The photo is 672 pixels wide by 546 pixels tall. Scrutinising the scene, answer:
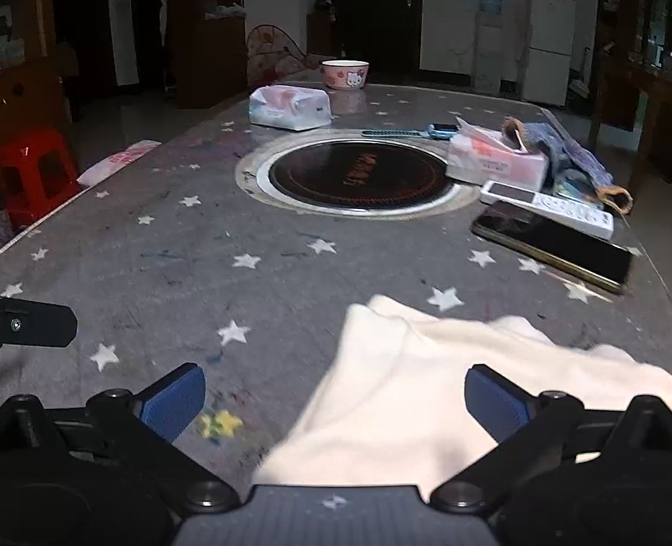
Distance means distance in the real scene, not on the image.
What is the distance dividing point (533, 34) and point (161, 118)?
362.5 cm

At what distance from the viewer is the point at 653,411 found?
0.070 meters

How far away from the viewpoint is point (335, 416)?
0.205m

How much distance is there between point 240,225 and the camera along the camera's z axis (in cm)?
41.0

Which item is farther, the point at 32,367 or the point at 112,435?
the point at 32,367

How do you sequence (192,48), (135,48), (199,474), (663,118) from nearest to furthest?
1. (199,474)
2. (663,118)
3. (192,48)
4. (135,48)

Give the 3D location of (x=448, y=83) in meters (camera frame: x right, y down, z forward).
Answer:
(1.266, -2.108, 4.351)

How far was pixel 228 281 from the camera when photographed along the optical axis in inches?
13.10

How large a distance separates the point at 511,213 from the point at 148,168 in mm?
477

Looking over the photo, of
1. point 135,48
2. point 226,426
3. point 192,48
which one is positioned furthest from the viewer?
point 135,48

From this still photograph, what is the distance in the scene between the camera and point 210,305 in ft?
1.015

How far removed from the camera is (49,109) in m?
1.792

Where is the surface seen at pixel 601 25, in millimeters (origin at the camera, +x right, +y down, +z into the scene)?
(2864, -2640, 3368)

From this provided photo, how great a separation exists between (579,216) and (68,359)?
0.483 meters

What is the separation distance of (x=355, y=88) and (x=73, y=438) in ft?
3.257

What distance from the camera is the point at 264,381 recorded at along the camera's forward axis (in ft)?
0.826

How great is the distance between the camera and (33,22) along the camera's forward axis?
60.94 inches

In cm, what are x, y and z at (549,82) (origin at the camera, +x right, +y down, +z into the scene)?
(220.1, -195.1, 370.4)

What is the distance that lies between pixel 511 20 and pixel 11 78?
4.518 meters

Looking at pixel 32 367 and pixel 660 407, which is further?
pixel 32 367

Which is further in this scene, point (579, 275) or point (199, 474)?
point (579, 275)

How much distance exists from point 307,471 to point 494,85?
4.900 metres

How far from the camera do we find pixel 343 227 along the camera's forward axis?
0.408 metres
